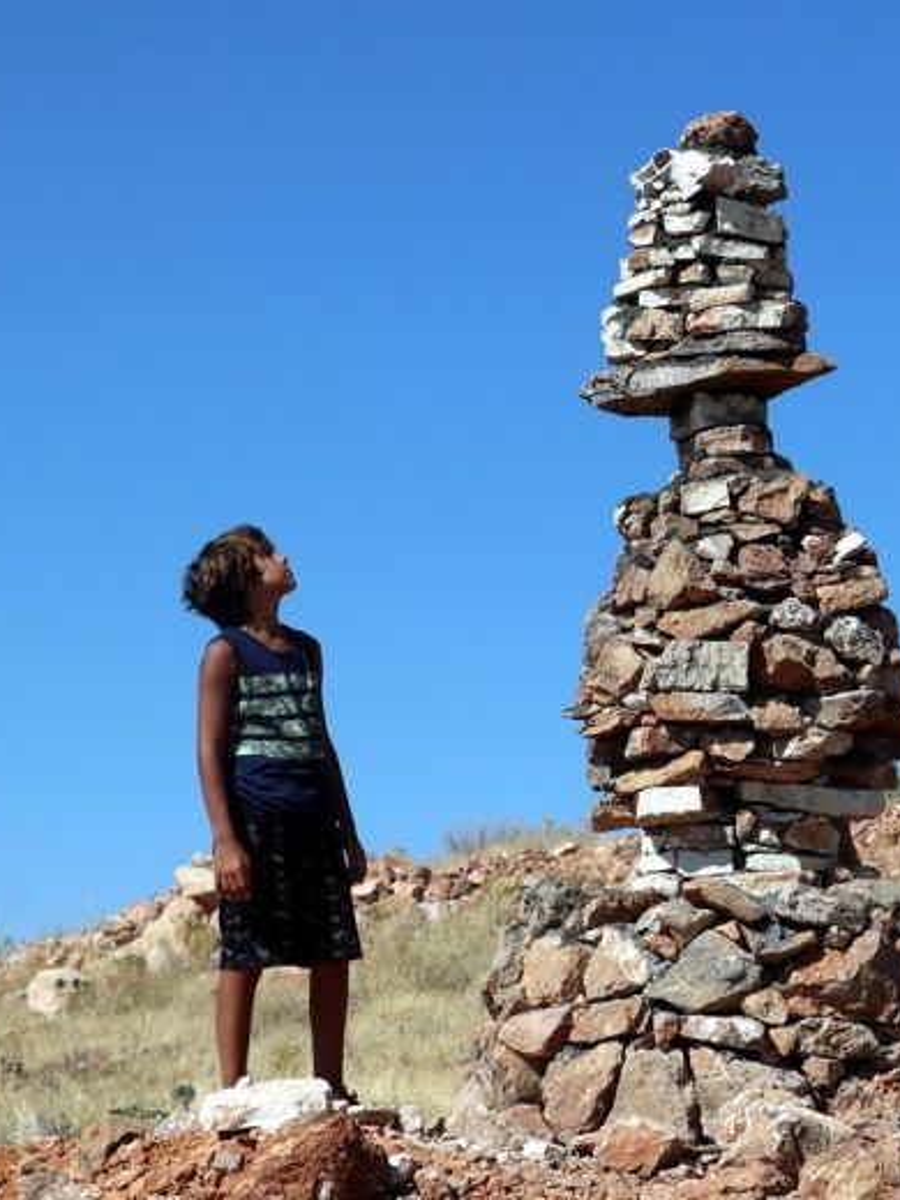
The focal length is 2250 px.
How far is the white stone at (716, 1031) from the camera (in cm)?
810.2
